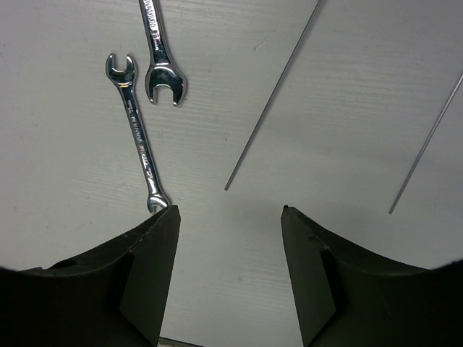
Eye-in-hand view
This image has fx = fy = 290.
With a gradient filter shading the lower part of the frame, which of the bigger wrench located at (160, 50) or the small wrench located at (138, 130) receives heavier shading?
the small wrench

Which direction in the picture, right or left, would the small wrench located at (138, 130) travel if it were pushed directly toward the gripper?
right

